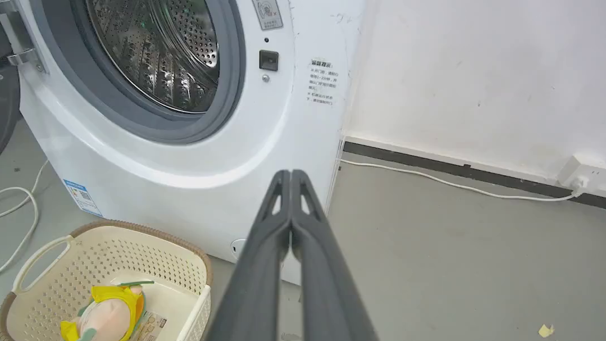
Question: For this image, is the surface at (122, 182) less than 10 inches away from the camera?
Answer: no

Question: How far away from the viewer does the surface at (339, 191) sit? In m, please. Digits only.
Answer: 0.841

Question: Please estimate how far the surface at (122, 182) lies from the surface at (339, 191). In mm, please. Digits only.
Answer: 567

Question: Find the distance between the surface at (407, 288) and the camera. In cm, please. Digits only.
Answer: 63.7

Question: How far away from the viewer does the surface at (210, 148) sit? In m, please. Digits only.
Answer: 0.426

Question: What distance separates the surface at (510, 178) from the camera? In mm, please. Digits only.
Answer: 881

